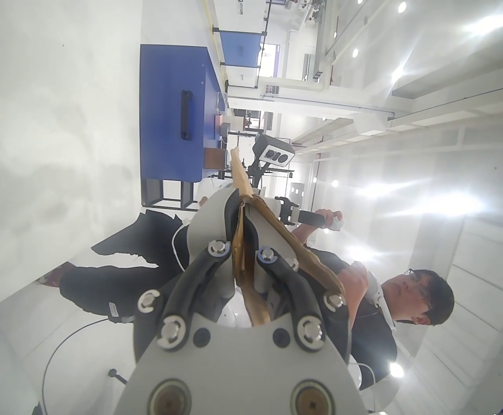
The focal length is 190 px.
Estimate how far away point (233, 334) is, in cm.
6.1
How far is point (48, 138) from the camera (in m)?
0.251
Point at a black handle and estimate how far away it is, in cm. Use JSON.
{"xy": [186, 94], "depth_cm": 54.5}
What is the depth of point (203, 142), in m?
0.606
